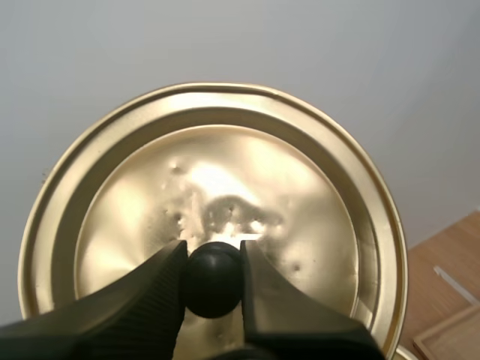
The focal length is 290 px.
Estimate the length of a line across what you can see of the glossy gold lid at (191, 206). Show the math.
True size ≈ 16.5 cm
Edge pixels: (42, 189), (401, 230)
Size in the image = √((401 − 42)² + (230 − 189)²) = 361 px
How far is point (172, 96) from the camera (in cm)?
14.1
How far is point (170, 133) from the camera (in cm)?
14.9
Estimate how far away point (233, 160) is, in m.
0.148
